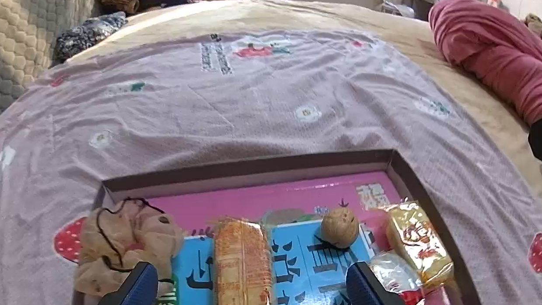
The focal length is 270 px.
Q1. Which of the two, the red-and-white egg toy or the orange wrapped snack, is further from the camera? Tell me briefly.
A1. the orange wrapped snack

Q2. How far is the red-and-white egg toy at pixel (394, 278) from the yellow snack pack at pixel (418, 241)? Round it. Tell me briefly.
A2. Roughly 6 cm.

Q3. How far off is the walnut at pixel (340, 228) from the shallow pink box lid at pixel (258, 168)? Round it. Tell me briefly.
A3. Looks like 10 cm.

Q4. how wide the walnut is? Round it. Tell me briefly.
A4. Roughly 3 cm.

Q5. Depth to the shallow pink box lid, please. Round it. Tell me briefly.
A5. 26 cm from the camera.

Q6. Let me check the distance from the orange wrapped snack at pixel (243, 270) to the beige scrunchie at pixel (124, 241). Round it. Tell me briefly.
A6. approx 8 cm

